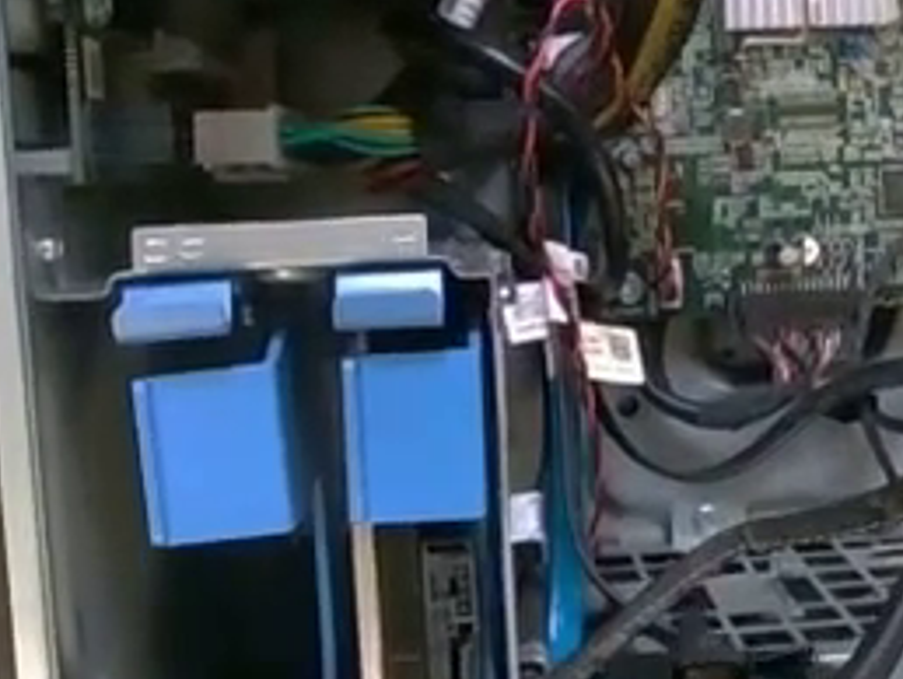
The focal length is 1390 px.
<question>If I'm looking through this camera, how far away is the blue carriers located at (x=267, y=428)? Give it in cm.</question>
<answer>21.0</answer>
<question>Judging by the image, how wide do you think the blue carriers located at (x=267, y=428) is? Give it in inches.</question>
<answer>0.9</answer>
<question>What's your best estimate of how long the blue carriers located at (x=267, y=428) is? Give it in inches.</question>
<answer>1.6</answer>
